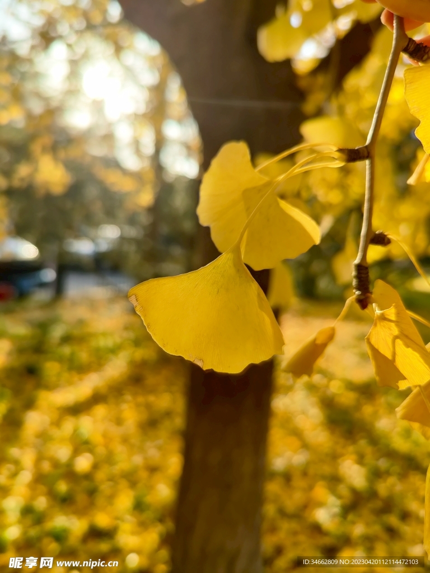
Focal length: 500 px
Prompt: what is distance of the thin branch at (371, 146) to the camera
Response: Roughly 19.7 centimetres.

Prompt: Find the depth of the branch node at (361, 285).
Response: Roughly 20.0 centimetres.

Prompt: What depth would a depth sensor at the camera report for pixel (237, 309)?
Response: Roughly 20.3 centimetres.

Prompt: If I'm looking through this camera, how far away is the ginkgo leaf fan shape at (211, 315)?
Response: Roughly 20.0 centimetres.

Prompt: What depth does the camera see pixel (193, 318) at?
Response: Roughly 20.0 centimetres.

Prompt: i need the depth for pixel (275, 344)
Response: Roughly 19.9 centimetres.

